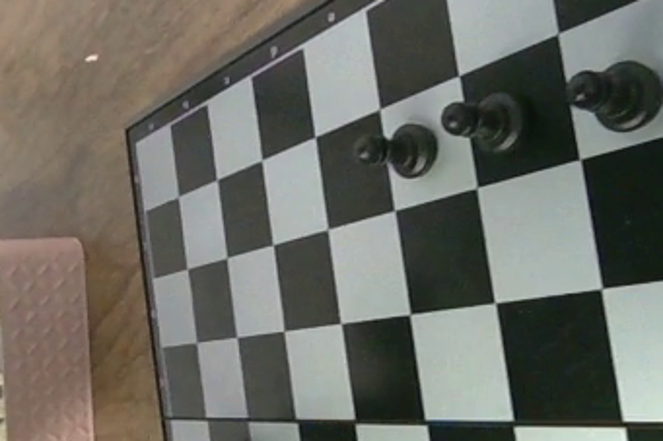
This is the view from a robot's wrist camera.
- width of the black pawn at pixel 621,96 in scene: 1.5 cm
- camera-nearest of the board and the black pawn at pixel 621,96: the black pawn
